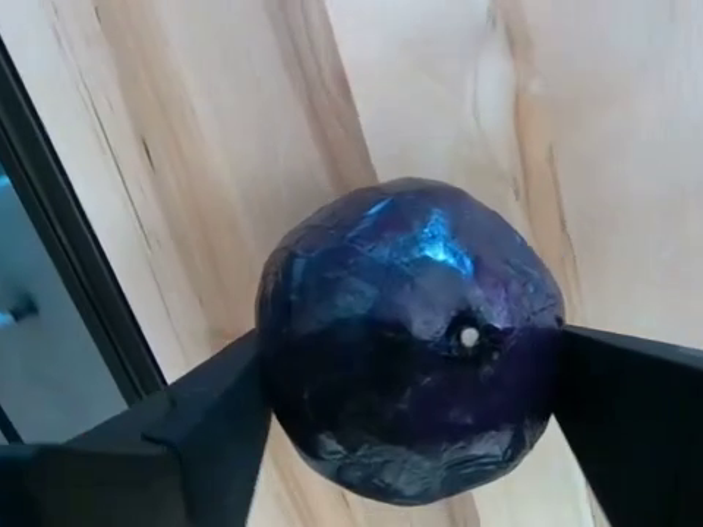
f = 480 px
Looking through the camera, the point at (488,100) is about 11.0 centimetres away.
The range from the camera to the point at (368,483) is 8.5 centimetres.
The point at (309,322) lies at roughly 8.2 centimetres from the camera.
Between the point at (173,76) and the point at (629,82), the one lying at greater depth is the point at (173,76).
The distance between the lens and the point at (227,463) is 7.4 centimetres.
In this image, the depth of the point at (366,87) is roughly 11.5 centimetres.
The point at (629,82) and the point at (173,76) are 11.0 centimetres apart.
